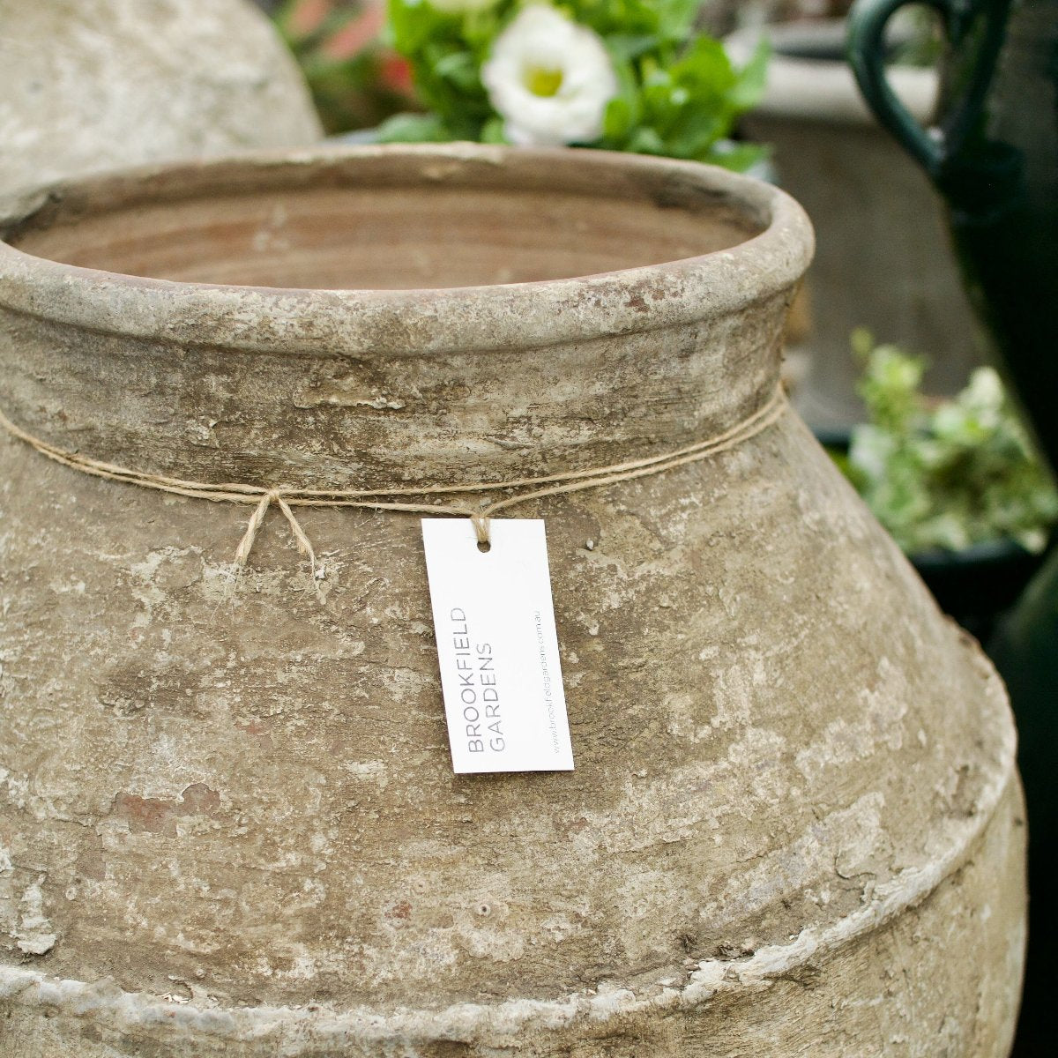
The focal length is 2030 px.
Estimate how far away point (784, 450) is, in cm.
77.1
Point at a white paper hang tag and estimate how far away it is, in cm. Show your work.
Position in the image: (496, 645)
Edges: (469, 518), (517, 771)
Size in the image = √((517 − 469)² + (771 − 518)²) = 258 px
Actual size ≈ 8.8 cm
Distance = focal length × actual size ÷ size in the image = 2030 × 8.8 ÷ 258 = 69.2 cm
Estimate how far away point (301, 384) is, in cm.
68.7
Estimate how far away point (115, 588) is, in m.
0.70
